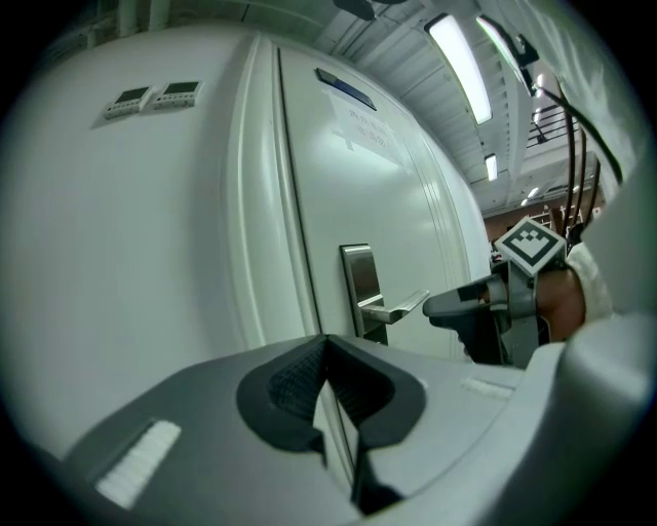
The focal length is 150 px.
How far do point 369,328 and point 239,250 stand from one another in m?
0.229

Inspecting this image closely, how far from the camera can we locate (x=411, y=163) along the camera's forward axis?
506mm

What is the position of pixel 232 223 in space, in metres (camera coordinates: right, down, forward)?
(-0.106, -0.043, 0.158)

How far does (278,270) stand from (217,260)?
0.076m

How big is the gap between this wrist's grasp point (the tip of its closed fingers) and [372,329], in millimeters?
171

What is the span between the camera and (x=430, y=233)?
475mm

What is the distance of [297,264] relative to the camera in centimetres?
21.5

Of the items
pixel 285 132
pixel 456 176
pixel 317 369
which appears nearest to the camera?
pixel 317 369

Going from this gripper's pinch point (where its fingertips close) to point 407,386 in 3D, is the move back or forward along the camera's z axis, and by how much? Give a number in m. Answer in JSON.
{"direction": "back", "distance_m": 0.063}

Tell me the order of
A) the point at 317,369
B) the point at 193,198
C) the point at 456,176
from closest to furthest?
1. the point at 317,369
2. the point at 193,198
3. the point at 456,176

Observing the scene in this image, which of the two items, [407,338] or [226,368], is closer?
[226,368]

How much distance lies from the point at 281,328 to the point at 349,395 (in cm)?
12.2

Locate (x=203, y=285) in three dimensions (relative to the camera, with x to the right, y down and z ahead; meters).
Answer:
(-0.141, 0.027, 0.152)

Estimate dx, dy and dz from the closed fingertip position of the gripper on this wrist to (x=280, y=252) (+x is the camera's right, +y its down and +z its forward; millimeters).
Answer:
(-67, -66, 88)

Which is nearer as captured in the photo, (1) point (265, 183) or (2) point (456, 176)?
(1) point (265, 183)

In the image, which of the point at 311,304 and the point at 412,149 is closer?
the point at 311,304

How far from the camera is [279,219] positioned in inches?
8.08

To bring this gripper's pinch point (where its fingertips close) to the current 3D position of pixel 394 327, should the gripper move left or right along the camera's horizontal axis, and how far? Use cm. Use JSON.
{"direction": "right", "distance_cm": 14.0}

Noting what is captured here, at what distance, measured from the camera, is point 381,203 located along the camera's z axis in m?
0.341

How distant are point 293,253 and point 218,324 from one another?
0.131 m

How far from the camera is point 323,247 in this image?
0.241 meters

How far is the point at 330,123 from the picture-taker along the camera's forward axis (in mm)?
301

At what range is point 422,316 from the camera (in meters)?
0.373

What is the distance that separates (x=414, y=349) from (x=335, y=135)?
1.844 feet

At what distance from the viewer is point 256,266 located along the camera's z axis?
17.1 cm

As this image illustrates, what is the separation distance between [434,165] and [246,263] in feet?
3.469

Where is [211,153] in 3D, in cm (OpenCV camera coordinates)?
(-16.5, -15.6, 16.7)
